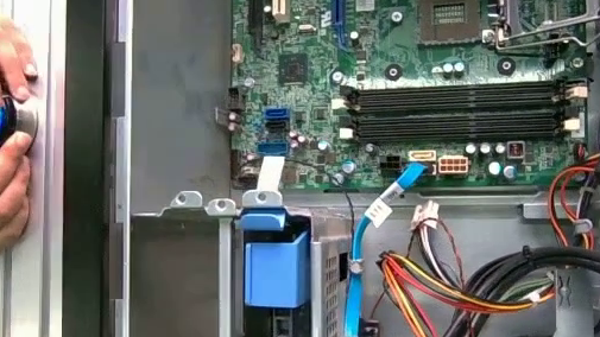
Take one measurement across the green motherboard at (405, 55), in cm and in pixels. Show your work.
Real size ≈ 24.5 cm
Edge pixels: (232, 55), (587, 55)
Apparent size = 587 - 232 = 355 px
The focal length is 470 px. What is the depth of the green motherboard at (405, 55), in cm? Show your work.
Distance from the camera = focal length * real size / apparent size = 470 * 24.5 / 355 = 32.4 cm
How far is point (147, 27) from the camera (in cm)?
25.7
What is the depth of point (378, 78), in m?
0.331
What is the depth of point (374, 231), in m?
0.336
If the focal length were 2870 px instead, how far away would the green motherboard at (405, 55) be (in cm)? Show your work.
Distance from the camera = focal length * real size / apparent size = 2870 * 24.5 / 355 = 198.1 cm
